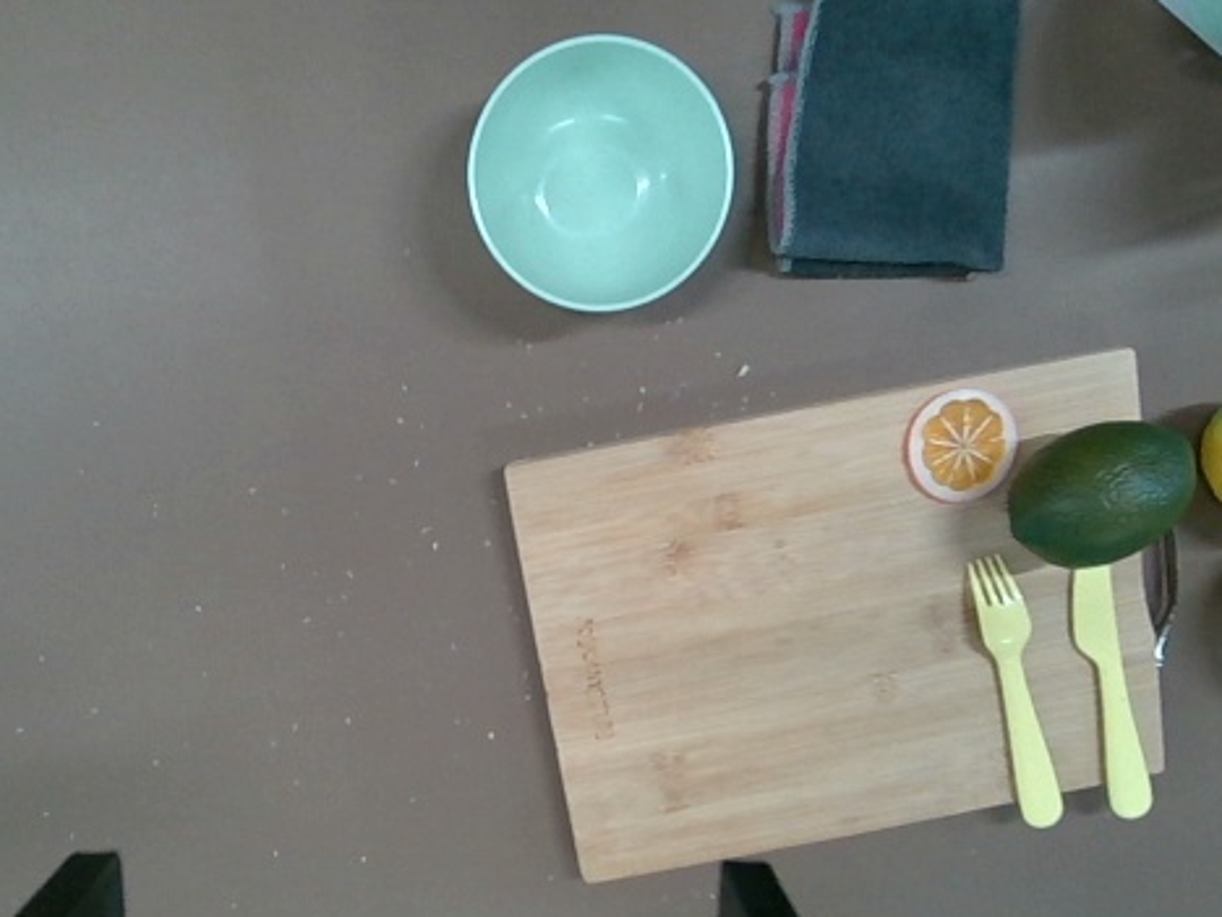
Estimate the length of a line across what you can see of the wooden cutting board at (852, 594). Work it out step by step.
Actual span ~ 23.6 cm
Edges: (817, 408), (897, 823)
Span in pixels = sqrt((897 - 817)**2 + (823 - 408)**2) = 423 px
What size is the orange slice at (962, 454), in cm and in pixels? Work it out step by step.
Actual span ~ 5.6 cm
Edges: (962, 390), (962, 500)
Span in pixels = 500 - 390 = 110 px
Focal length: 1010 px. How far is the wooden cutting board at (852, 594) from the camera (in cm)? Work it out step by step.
Depth = focal length * actual span / span in pixels = 1010 * 23.6 / 423 = 56.3 cm
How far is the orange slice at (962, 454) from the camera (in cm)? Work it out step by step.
Depth = focal length * actual span / span in pixels = 1010 * 5.6 / 110 = 51.4 cm
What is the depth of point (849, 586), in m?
0.530
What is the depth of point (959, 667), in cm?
54.0
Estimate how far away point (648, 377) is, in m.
0.523
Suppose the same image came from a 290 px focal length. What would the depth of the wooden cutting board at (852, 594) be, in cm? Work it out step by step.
Depth = focal length * actual span / span in pixels = 290 * 23.6 / 423 = 16.2 cm
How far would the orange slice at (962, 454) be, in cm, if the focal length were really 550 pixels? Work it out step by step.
Depth = focal length * actual span / span in pixels = 550 * 5.6 / 110 = 28.0 cm
